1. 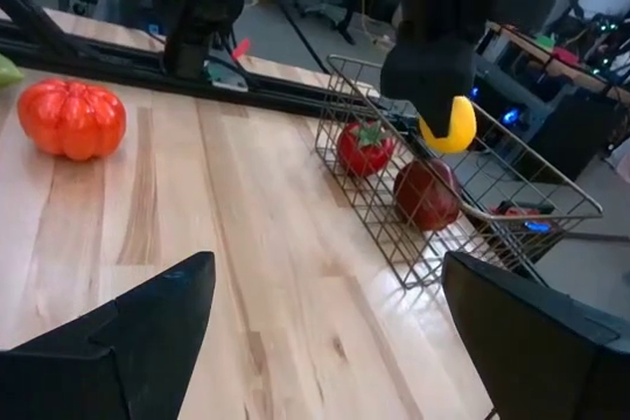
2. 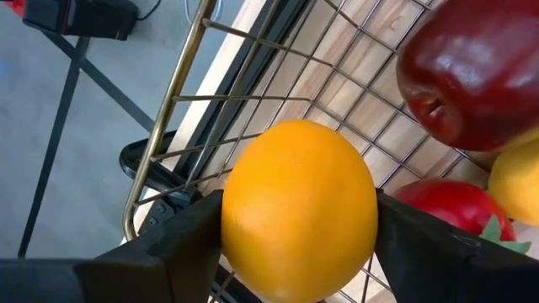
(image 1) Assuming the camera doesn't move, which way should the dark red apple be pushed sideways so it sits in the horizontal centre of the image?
Left
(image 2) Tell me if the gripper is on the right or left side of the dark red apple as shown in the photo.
Left
